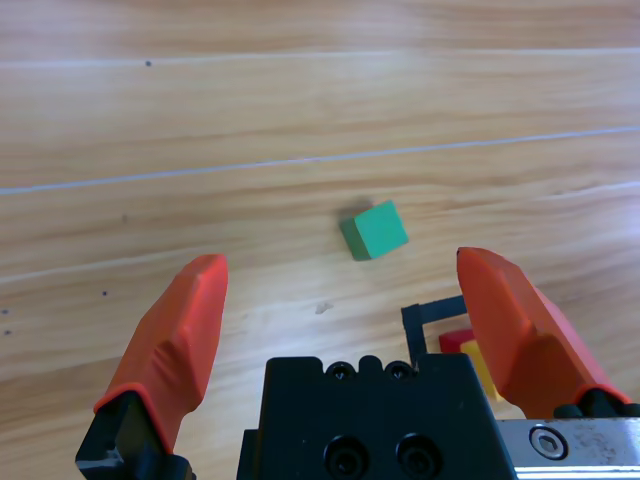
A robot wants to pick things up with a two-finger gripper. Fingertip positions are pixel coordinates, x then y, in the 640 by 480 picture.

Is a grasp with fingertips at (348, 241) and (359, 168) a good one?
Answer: No

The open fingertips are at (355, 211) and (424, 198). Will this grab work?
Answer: No

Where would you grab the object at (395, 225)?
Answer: [[367, 274], [370, 190]]

